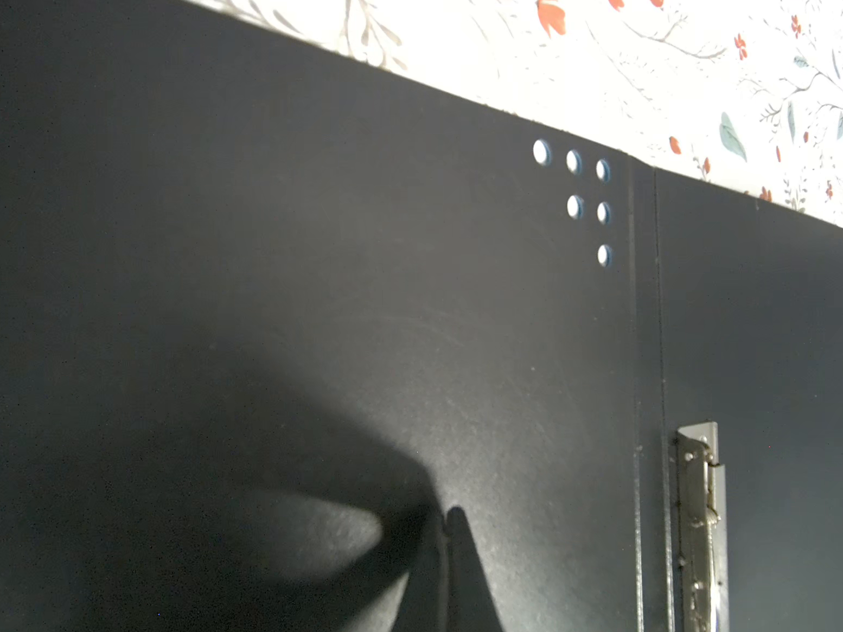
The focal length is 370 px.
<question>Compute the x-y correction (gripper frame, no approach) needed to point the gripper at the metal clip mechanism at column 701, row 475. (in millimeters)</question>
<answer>Shift 106 millimeters to the right and 31 millimeters down.</answer>
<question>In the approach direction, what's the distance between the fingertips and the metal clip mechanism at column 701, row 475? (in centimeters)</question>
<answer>The metal clip mechanism at column 701, row 475 is 4.4 centimeters ahead.</answer>
